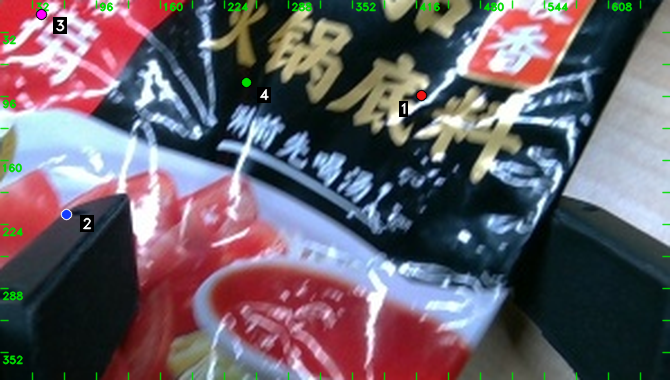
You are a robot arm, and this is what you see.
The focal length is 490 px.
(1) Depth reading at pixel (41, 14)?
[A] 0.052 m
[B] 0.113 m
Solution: B
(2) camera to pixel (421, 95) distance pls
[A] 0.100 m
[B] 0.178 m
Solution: A
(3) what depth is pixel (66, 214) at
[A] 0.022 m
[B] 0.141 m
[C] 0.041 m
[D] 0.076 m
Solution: D
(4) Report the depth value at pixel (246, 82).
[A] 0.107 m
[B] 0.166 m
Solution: A
